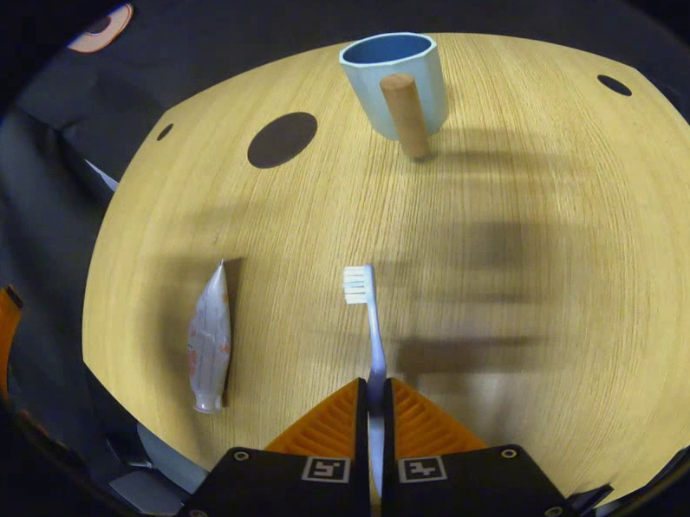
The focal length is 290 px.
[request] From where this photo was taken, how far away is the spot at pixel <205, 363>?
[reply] 224mm
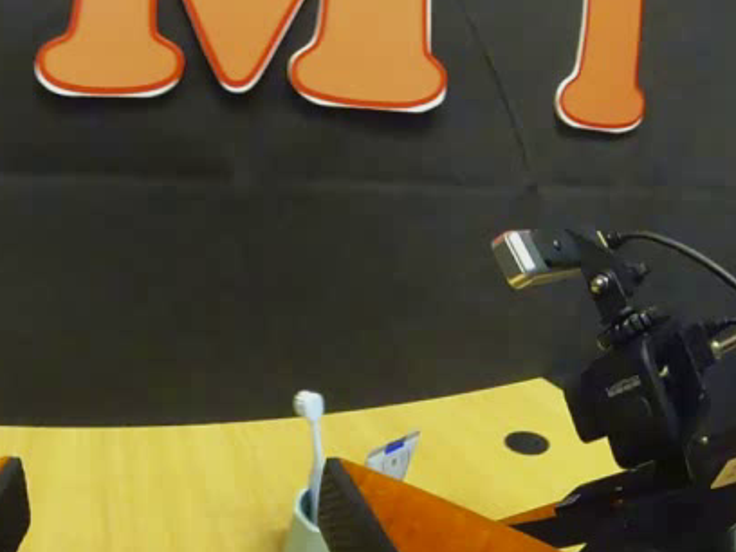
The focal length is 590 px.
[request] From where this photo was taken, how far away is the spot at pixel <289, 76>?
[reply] 475mm
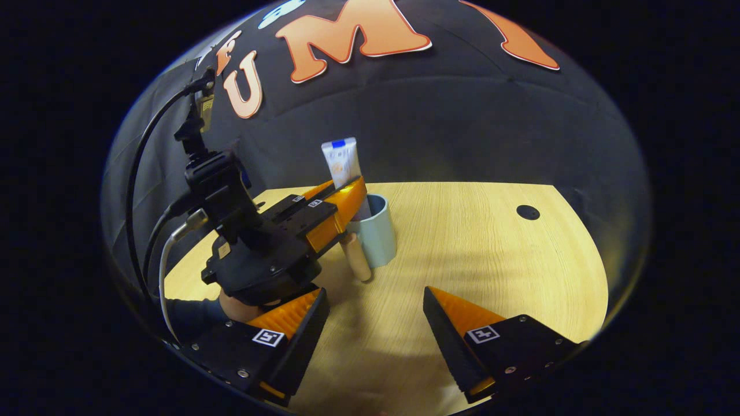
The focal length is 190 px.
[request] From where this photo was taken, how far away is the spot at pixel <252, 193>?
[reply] 817mm
